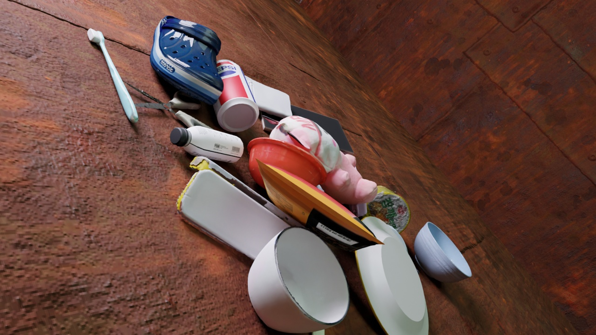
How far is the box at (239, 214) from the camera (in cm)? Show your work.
Edge pixels: (200, 157), (301, 227)
Real size ≈ 15.8 cm
Apparent size = √((301 - 200)² + (227 - 157)²) = 123 px
Focal length ≈ 430 px
Depth = focal length · real size / apparent size = 430 · 15.8 / 123 = 55.2 cm
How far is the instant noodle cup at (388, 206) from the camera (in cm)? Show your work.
Edge pixels: (367, 203), (408, 224)
Real size ≈ 9.9 cm
Apparent size = √((408 - 367)² + (224 - 203)²) = 46 px
Depth = focal length · real size / apparent size = 430 · 9.9 / 46 = 92.5 cm
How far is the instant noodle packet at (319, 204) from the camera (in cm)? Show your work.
Edge pixels: (256, 159), (378, 243)
Real size ≈ 19.1 cm
Apparent size = √((378 - 256)² + (243 - 159)²) = 148 px
Depth = focal length · real size / apparent size = 430 · 19.1 / 148 = 55.5 cm
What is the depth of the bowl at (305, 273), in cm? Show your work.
Edge pixels: (298, 227), (298, 333)
Real size ≈ 11.8 cm
Apparent size = 333 - 227 = 106 px
Depth = focal length · real size / apparent size = 430 · 11.8 / 106 = 47.9 cm
